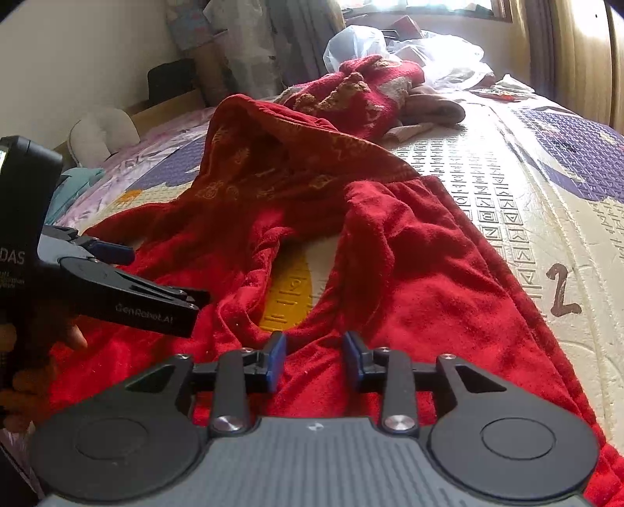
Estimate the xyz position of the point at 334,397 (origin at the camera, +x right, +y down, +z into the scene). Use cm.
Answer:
(0.9, 5.7, 12.1)

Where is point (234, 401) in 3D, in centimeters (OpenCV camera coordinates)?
(-2.0, 3.3, 6.5)

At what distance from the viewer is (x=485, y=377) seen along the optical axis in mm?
71

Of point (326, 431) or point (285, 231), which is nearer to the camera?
point (326, 431)

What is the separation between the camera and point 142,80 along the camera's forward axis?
1.247m

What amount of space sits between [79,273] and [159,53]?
203.7 centimetres

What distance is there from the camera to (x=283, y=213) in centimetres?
25.4

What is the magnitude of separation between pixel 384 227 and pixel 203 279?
0.150 m

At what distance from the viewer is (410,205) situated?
213 millimetres

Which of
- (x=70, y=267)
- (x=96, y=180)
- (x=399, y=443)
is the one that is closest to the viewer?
(x=399, y=443)

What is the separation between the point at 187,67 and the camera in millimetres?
1391

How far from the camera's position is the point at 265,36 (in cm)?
129.6

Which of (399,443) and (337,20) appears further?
(337,20)

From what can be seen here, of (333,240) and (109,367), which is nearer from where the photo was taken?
(109,367)

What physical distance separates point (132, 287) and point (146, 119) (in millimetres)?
1606

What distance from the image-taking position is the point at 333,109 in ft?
1.477

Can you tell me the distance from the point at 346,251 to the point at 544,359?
13.7cm

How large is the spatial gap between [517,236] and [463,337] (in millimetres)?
132

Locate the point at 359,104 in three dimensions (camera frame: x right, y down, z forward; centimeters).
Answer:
(7.6, -27.8, 43.3)

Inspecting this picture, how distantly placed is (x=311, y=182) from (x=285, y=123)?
74 mm

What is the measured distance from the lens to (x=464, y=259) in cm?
17.4

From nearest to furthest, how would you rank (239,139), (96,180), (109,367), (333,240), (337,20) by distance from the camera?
1. (109,367)
2. (333,240)
3. (239,139)
4. (96,180)
5. (337,20)

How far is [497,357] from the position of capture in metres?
0.122
